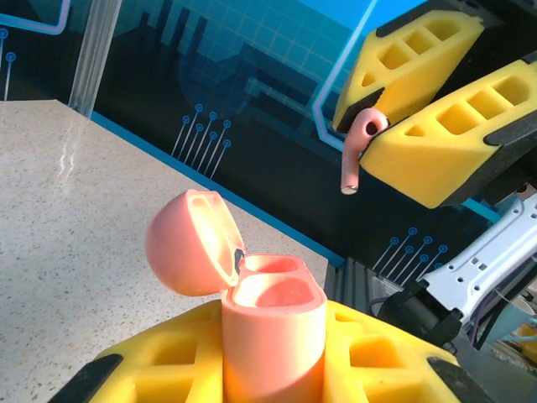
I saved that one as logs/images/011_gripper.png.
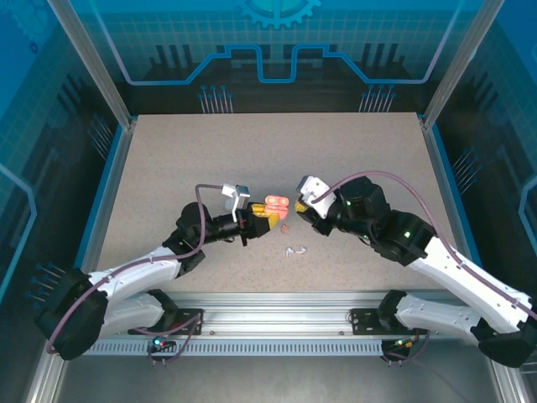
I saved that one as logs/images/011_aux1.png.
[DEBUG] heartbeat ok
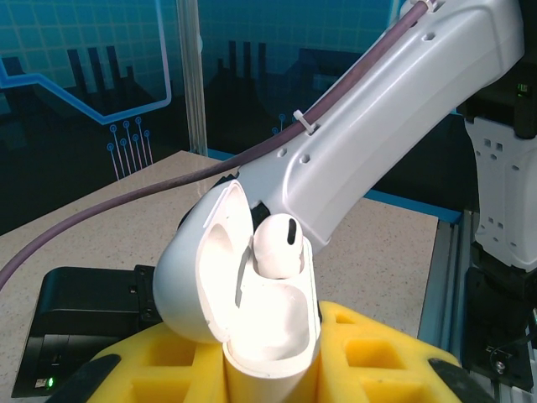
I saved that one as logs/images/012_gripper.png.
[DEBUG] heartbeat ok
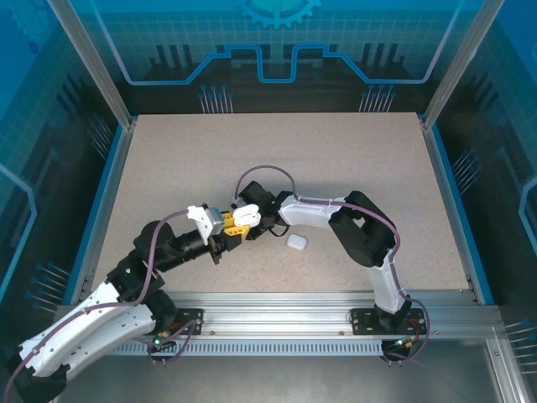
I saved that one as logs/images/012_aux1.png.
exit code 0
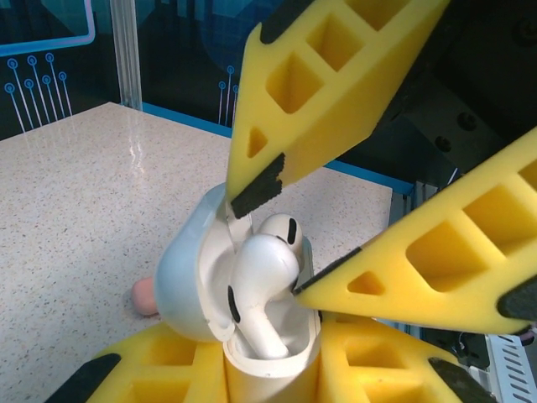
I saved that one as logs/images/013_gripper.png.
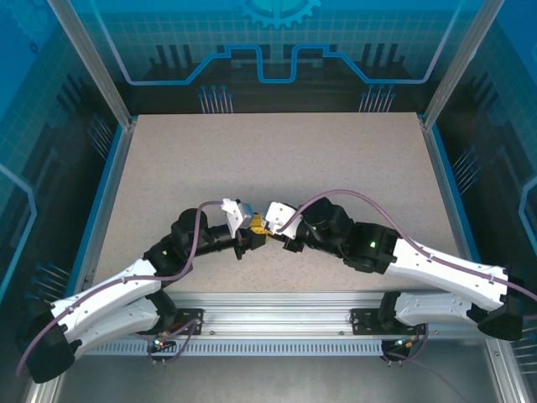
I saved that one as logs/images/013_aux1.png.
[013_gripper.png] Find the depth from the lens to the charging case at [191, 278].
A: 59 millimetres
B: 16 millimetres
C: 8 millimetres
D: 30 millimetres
A
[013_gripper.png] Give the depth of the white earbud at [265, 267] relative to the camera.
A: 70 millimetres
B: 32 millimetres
A
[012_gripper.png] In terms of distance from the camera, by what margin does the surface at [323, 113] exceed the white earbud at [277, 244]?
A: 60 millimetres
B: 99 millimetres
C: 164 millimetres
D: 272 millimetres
B
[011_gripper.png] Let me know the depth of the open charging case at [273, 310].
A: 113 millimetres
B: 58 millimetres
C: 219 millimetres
B
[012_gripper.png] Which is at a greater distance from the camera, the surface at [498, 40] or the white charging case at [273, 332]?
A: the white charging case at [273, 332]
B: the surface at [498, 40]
B
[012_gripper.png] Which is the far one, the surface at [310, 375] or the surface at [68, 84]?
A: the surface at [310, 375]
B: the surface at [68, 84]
B
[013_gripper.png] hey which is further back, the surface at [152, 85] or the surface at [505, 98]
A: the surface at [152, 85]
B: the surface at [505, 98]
A
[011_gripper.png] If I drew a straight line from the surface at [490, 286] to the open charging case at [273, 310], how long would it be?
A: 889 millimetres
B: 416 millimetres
B
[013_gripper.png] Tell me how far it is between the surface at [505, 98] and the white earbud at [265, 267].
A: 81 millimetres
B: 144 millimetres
A
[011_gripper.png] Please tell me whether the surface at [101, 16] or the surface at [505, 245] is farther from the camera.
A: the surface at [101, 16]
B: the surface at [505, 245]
A
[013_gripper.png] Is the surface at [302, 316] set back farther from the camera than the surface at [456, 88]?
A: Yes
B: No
B
